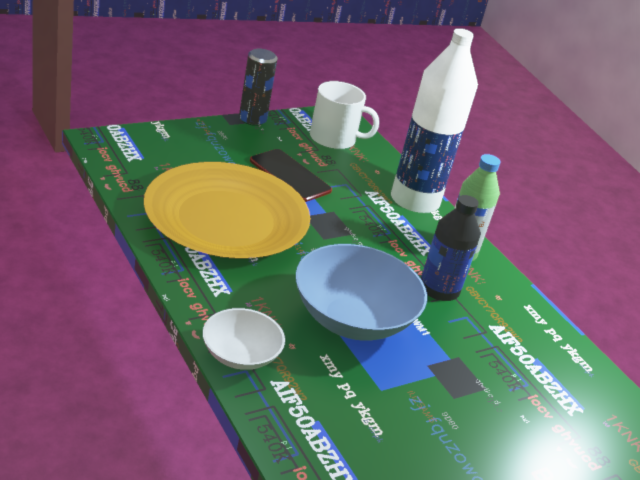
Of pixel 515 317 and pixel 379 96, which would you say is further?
pixel 379 96

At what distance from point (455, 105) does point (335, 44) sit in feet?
9.81

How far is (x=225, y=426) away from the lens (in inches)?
45.05

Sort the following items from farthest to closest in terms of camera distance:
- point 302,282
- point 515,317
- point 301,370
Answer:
point 515,317, point 302,282, point 301,370

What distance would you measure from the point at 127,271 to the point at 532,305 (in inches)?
63.01

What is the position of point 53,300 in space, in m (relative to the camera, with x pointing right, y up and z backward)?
(-0.744, -0.169, -2.597)

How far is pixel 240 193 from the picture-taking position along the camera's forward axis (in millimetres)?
1526

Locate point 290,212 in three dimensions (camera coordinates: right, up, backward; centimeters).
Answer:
(-4.7, 4.4, -149.1)

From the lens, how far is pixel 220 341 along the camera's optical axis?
1.23 meters

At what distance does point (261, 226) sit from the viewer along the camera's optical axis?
146.2 cm

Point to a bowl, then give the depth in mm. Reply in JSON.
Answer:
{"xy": [360, 291], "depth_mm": 1368}

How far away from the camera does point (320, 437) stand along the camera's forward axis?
113.3 centimetres

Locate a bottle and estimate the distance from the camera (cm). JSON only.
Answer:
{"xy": [452, 251], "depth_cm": 134.7}

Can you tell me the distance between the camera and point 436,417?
3.929 feet

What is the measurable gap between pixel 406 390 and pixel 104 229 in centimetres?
186.3

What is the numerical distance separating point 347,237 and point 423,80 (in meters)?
0.28

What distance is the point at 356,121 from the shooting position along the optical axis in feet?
5.57

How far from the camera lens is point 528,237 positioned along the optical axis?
3.31 m

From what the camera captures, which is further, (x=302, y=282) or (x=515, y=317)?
(x=515, y=317)
